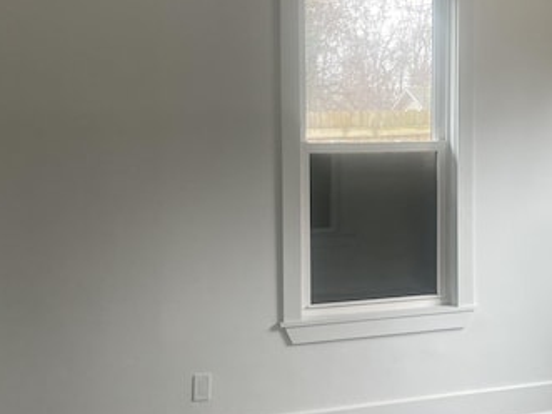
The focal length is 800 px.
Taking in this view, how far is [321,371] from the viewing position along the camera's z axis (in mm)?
3845

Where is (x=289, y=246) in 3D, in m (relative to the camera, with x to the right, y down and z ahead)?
(0.06, 0.18, 3.74)

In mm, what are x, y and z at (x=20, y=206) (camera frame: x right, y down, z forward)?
(-1054, -5, 3387)

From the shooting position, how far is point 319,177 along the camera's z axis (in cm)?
386

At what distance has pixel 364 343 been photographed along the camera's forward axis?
390cm

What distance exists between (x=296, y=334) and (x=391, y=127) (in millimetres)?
1111

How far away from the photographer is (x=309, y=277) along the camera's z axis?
12.7 feet

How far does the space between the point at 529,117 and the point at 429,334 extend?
48.3 inches

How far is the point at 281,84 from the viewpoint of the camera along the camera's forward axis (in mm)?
3653

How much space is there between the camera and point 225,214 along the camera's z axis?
144 inches

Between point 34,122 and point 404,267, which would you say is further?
point 404,267

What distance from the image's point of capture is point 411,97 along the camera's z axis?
13.0ft

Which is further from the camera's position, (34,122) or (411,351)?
(411,351)

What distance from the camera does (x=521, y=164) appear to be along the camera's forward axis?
406 centimetres

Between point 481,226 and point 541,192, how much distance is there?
392 millimetres

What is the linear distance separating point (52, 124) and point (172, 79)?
541 millimetres

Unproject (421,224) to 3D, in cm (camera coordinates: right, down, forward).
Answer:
(74, 9, 406)

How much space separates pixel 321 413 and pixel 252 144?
132 centimetres

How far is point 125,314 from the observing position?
3555mm

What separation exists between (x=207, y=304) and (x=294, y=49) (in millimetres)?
1231
